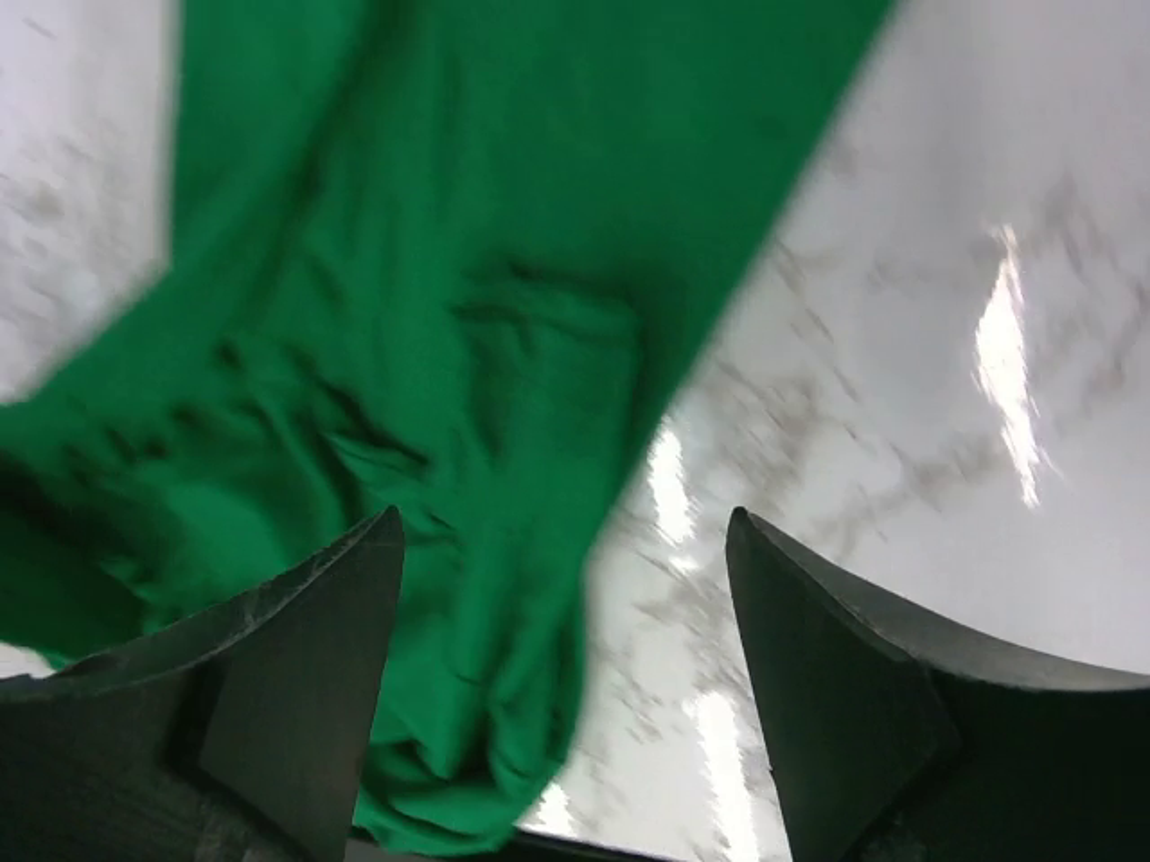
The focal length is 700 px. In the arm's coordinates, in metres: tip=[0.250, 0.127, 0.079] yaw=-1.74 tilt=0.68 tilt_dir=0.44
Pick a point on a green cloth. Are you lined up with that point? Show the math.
Green cloth: pixel (469, 223)
Spot straight below the gripper: (669, 429)
Offset right in the picture: about -0.064 m
Offset up in the picture: about 0.060 m
Picture right, in the arm's axes = (cos(yaw), sin(yaw)) = (cos(-1.74), sin(-1.74)) = (-0.168, -0.986)
Picture up, in the arm's axes = (-sin(yaw), cos(yaw)) = (0.986, -0.168)
Move = offset right * picture right + offset up * picture up = -0.064 * (-0.168, -0.986) + 0.060 * (0.986, -0.168) = (0.070, 0.053) m
New position = tip + move = (0.250, 0.127) + (0.070, 0.053) = (0.320, 0.180) m
Length of the move = sqrt(0.070^2 + 0.053^2) = 0.088 m
Lined up (within 0.02 m)? 0.088 >= 0.02, so no
